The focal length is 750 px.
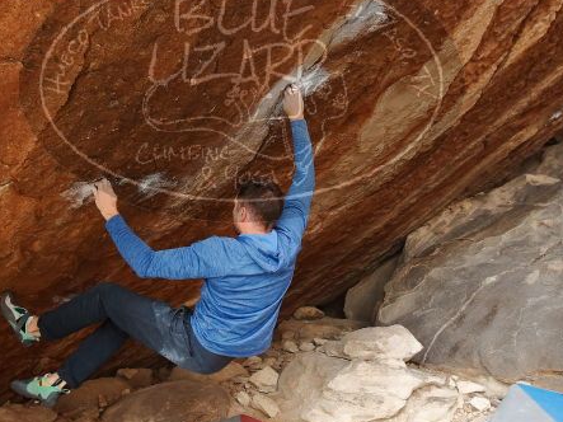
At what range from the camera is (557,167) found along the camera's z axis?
5.70 m

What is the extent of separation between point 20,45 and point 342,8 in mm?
1132

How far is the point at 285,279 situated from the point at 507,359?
187cm

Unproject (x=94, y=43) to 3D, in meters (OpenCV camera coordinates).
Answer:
(-0.54, -0.49, 2.15)

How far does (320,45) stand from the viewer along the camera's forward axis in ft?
9.01

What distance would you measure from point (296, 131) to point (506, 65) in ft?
4.95

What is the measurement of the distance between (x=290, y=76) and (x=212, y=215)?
2.97ft

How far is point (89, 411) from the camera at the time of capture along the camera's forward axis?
152 inches

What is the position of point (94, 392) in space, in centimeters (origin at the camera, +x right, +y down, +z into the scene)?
(-102, 99, 401)

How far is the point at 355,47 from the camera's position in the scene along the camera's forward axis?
288 centimetres

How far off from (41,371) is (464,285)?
101 inches

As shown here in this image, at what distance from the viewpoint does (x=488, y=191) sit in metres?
5.71

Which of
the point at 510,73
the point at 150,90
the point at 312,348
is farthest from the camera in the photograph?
the point at 312,348

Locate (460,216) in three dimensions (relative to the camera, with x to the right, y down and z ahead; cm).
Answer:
(129, 4, 547)

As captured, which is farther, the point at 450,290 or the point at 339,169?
the point at 450,290

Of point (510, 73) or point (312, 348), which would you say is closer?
point (510, 73)

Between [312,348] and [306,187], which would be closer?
[306,187]

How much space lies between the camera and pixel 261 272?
2.66 meters

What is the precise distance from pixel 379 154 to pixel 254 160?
864 millimetres

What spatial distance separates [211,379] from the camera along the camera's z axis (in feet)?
14.0

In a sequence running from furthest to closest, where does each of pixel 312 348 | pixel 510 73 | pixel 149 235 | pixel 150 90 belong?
pixel 312 348 > pixel 510 73 > pixel 149 235 > pixel 150 90

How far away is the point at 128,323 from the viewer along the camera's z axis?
286cm

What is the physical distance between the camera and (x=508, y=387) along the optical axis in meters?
4.02
